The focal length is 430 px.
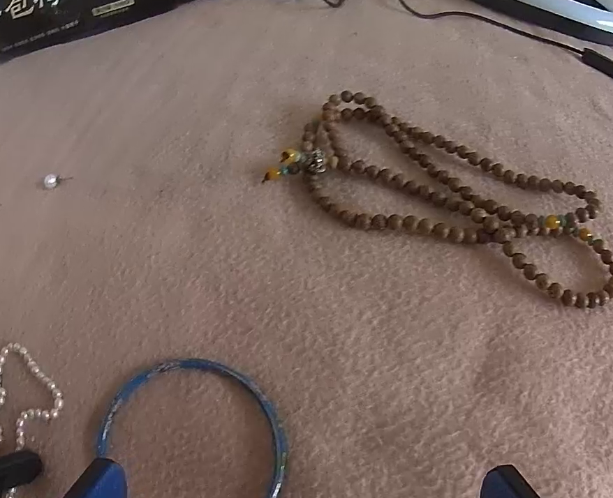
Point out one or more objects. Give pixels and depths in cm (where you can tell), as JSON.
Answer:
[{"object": "loose pearl", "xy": [50, 181], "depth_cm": 21.5}, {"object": "blue bangle", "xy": [278, 446]}]

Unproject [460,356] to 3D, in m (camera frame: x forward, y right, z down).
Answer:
(0.145, 0.056, 0.037)

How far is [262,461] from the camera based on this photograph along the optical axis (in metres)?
0.129

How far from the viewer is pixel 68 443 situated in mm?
134

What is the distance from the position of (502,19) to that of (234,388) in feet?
1.176

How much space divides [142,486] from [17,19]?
467mm

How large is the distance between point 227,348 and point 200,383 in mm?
17

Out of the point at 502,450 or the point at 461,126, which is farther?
the point at 461,126

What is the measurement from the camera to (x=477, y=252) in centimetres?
16.9

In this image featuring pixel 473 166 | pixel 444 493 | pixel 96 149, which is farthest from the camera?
pixel 96 149

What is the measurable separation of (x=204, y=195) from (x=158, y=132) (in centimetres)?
6.5

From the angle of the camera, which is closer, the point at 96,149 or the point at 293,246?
the point at 293,246

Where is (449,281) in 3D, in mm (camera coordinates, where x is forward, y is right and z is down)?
(162, 56, 11)

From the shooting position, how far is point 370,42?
27.6 cm

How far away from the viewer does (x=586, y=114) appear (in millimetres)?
228

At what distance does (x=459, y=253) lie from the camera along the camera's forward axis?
16.9cm

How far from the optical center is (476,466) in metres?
0.122

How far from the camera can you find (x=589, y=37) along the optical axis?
0.294 meters
